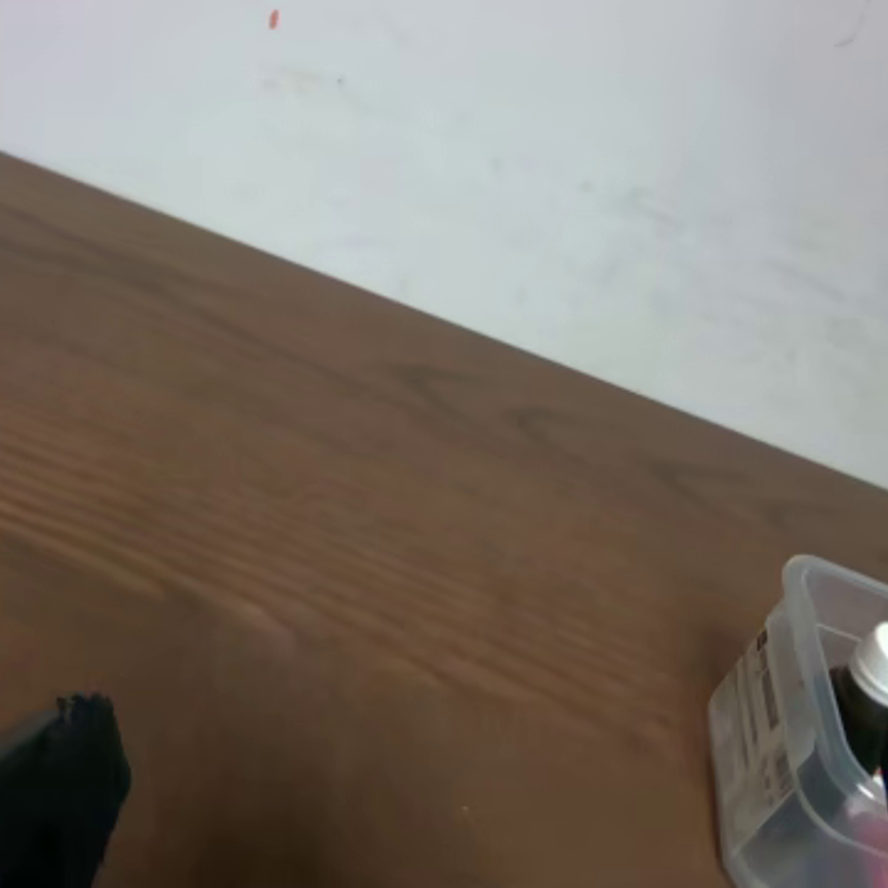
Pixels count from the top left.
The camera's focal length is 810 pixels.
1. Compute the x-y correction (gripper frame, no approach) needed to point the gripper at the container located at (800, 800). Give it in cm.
right by 12.1; down by 18.5
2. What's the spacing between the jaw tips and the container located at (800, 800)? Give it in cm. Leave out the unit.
26.4
